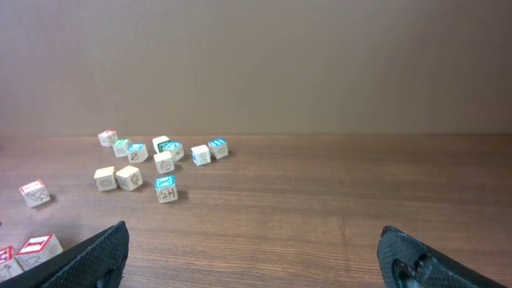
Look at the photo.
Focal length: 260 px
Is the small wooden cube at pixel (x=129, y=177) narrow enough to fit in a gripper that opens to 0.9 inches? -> no
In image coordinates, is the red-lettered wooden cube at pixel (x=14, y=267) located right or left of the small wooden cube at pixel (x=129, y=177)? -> left
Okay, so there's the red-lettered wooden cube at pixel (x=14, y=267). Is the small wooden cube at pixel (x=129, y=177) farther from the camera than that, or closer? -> farther
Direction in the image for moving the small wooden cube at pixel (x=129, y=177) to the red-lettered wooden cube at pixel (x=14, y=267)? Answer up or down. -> down
